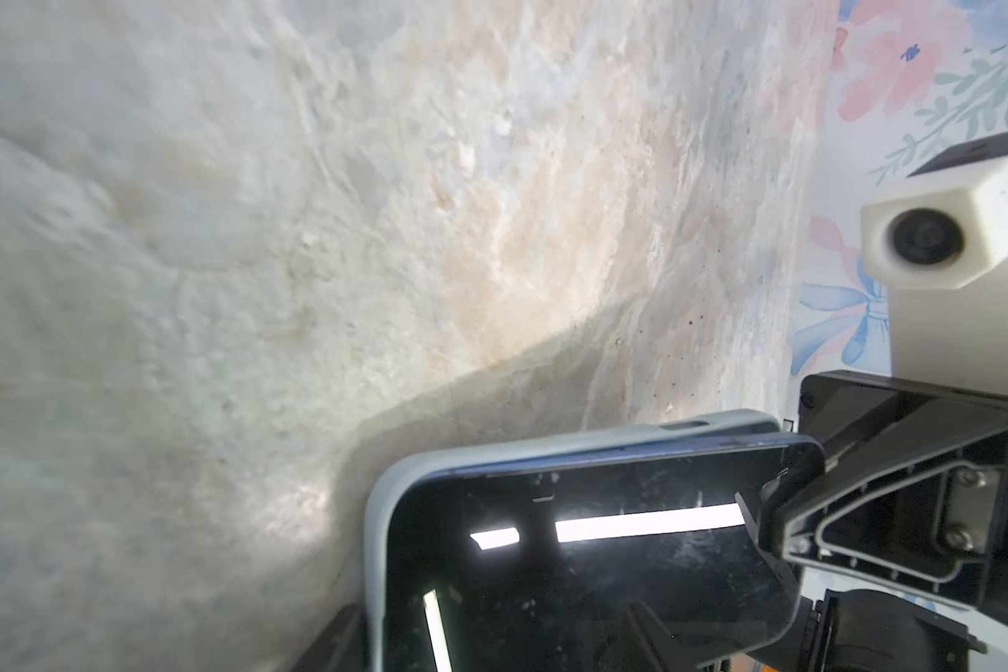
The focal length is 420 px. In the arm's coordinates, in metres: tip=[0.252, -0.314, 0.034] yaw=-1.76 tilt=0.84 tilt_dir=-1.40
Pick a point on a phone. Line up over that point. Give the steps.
Phone: at (586, 584)
Spot straight below the gripper: (473, 614)
Error right in the picture ≈ 0.029 m
Error up in the picture ≈ -0.003 m
Picture right, in the arm's axes = (cos(yaw), sin(yaw)) = (cos(-1.76), sin(-1.76)) = (-0.188, -0.982)
Picture up, in the arm's axes = (-sin(yaw), cos(yaw)) = (0.982, -0.188)
Move = error right × picture right + error up × picture up = 0.029 × (-0.188, -0.982) + (-0.003) × (0.982, -0.188) = (-0.008, -0.028) m
Goal = tip + move = (0.252, -0.314) + (-0.008, -0.028) = (0.244, -0.342) m
Length of the move = √((-0.008)² + (-0.028)²) = 0.029 m
Lined up already (within 0.02 m)? 0.029 ≥ 0.02, so no
